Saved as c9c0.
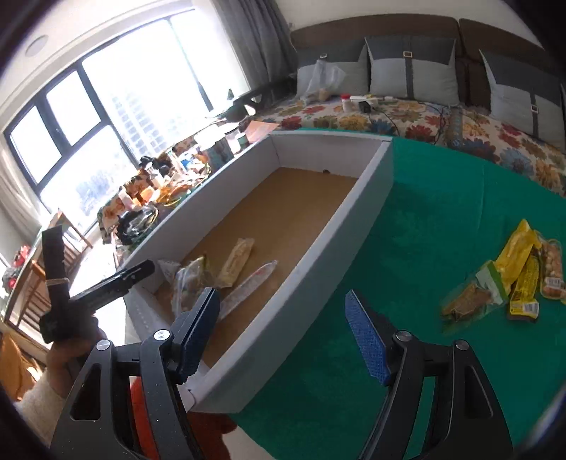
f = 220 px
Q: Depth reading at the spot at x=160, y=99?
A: I'd say 2207 millimetres.
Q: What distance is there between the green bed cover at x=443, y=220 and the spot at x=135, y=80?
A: They're about 3273 millimetres apart.
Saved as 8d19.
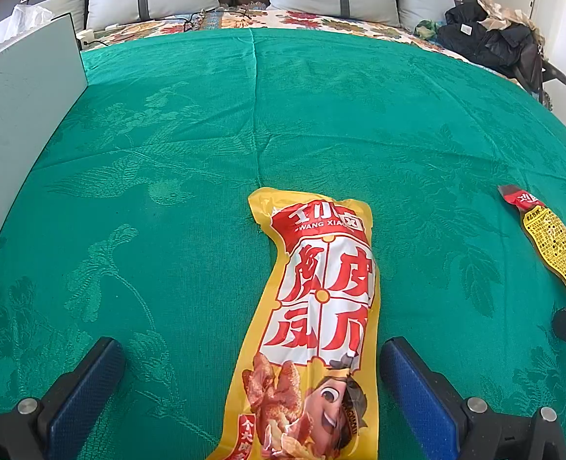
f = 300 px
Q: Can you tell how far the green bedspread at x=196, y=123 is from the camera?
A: It's about 211 millimetres away.
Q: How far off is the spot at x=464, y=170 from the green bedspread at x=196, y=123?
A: Looks like 209 millimetres.
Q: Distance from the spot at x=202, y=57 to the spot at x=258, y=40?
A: 104 millimetres
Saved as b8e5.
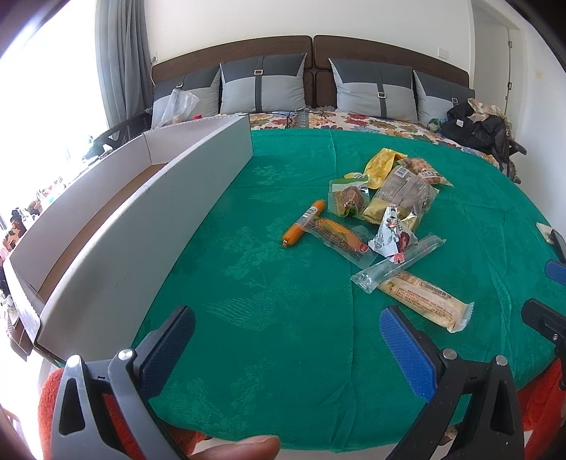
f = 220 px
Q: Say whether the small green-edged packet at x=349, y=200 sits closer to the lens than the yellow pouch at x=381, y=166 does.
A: Yes.
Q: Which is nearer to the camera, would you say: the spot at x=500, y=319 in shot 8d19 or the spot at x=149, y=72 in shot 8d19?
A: The spot at x=500, y=319 in shot 8d19 sits closer.
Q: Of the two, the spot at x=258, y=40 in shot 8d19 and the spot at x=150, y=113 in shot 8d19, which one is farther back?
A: The spot at x=258, y=40 in shot 8d19 is the farther one.
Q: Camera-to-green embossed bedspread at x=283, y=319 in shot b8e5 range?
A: About 186 millimetres from the camera.
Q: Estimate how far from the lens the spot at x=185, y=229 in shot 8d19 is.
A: Its depth is about 145 millimetres.
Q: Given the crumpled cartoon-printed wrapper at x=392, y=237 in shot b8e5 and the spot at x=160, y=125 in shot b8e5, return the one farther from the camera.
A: I'd go with the spot at x=160, y=125 in shot b8e5.
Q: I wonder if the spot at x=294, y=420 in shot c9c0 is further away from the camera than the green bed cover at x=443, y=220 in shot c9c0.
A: No.
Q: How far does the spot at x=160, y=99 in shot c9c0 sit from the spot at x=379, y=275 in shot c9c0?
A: It comes to 3222 millimetres.
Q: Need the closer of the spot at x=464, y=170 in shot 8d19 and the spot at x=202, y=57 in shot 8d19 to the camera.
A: It's the spot at x=464, y=170 in shot 8d19.
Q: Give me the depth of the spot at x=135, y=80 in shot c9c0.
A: It's roughly 1803 millimetres from the lens.
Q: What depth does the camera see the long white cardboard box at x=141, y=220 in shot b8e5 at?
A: Roughly 182 millimetres.
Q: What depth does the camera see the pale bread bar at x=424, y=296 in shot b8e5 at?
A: Depth: 170 millimetres.
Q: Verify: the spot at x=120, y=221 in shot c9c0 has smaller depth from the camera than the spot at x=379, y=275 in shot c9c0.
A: No.
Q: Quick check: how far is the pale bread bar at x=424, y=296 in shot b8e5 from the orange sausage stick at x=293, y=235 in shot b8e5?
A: About 157 millimetres apart.
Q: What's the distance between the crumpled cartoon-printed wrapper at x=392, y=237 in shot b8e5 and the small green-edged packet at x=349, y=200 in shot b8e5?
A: Close to 101 millimetres.
